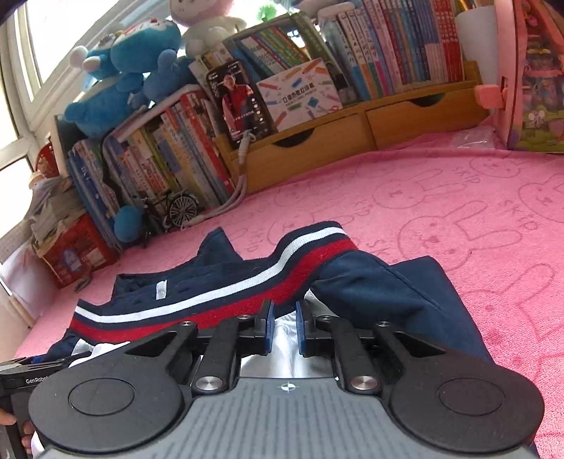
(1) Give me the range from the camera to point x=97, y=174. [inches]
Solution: ~18.0 in
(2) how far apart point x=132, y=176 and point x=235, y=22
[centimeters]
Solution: ~39.3 cm
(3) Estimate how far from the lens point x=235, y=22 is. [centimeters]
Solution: ~39.1 cm
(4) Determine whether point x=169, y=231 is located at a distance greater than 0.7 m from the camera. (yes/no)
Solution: No
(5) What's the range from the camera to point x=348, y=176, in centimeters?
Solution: ~36.9 cm
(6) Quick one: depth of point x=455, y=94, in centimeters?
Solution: ~32.8 cm
